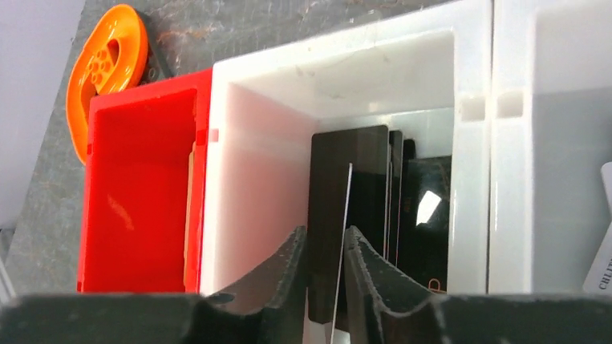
Find the left/right offset of the white bin at (582, 60) relative to the tips of the gripper.
a. right 3.7 inches
b. left 3.7 inches
Answer: a.
How much further along its pointing direction must the tool tip go to reach the level of the white bin at (582, 60)?
a. 1.9 inches
b. 1.3 inches
c. 0.9 inches
Answer: b.
